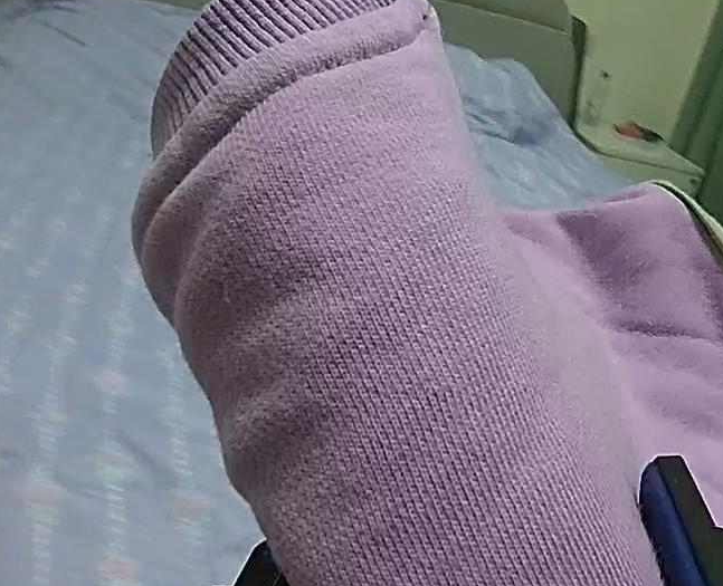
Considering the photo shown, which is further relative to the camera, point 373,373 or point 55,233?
point 55,233

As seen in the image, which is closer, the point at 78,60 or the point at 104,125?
the point at 104,125

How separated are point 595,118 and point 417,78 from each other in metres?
2.550

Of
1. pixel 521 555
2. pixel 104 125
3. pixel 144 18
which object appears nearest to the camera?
pixel 521 555

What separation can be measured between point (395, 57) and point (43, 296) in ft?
1.900

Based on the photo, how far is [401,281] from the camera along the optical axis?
9.2cm

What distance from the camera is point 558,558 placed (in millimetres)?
79

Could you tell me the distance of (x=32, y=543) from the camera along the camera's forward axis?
378mm

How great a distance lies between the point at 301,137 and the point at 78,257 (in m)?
0.638

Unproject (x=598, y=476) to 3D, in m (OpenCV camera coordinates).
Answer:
(0.032, 0.025, 0.087)

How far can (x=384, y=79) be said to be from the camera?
10.7 centimetres

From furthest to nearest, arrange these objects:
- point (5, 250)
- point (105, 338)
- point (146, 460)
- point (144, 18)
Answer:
point (144, 18) → point (5, 250) → point (105, 338) → point (146, 460)

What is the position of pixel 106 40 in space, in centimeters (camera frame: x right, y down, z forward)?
(-58.3, -54.4, 138.2)

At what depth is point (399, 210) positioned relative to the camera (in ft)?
0.317

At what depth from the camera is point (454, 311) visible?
9.1cm

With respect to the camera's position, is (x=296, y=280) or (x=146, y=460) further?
(x=146, y=460)

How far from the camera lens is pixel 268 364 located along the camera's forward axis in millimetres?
94

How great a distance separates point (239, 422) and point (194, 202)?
3.3 centimetres

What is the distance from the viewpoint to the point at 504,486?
82 millimetres

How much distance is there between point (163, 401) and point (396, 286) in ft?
1.501

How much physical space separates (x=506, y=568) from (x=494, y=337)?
0.101 ft

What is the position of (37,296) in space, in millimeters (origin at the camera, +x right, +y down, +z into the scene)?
(-307, 2, 597)

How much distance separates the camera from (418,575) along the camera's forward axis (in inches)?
3.15
